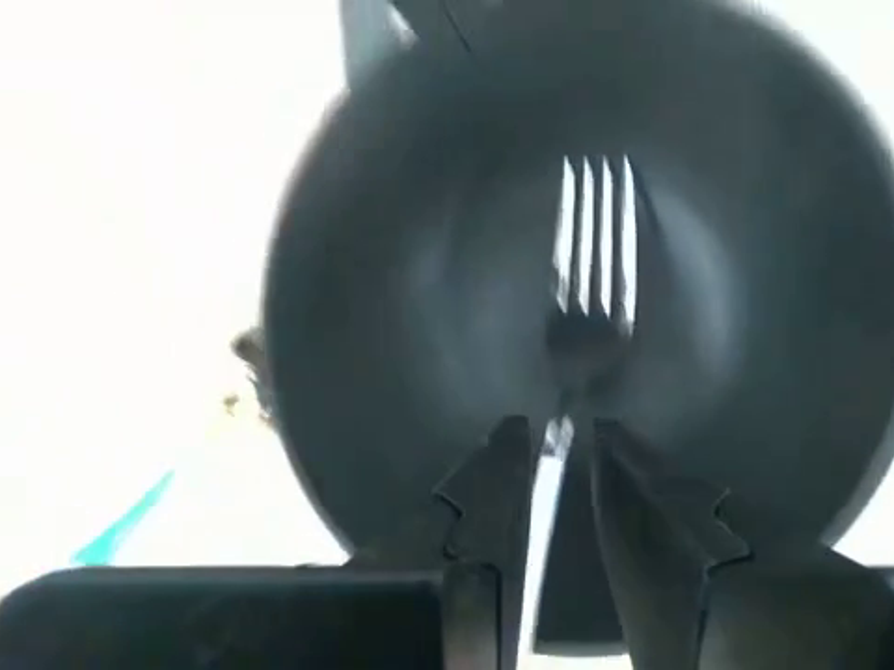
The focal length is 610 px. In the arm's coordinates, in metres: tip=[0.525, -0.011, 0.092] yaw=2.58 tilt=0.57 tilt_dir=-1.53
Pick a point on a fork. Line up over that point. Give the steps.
Fork: pixel (591, 322)
Spot straight below the gripper: (635, 425)
Error right in the picture ≈ -0.010 m
Error up in the picture ≈ 0.031 m
Picture right, in the arm's axes = (cos(yaw), sin(yaw)) = (cos(2.58), sin(2.58)) = (-0.846, 0.533)
Picture up, in the arm's axes = (-sin(yaw), cos(yaw)) = (-0.533, -0.846)
Move = error right · picture right + error up · picture up = -0.010 · (-0.846, 0.533) + 0.031 · (-0.533, -0.846) = (-0.008, -0.032) m
New position = tip + move = (0.525, -0.011) + (-0.008, -0.032) = (0.517, -0.043) m
Distance to move = √((-0.008)² + (-0.032)²) = 0.033 m
Lined up before moving (within 0.02 m)? 0.033 ≥ 0.02, so no
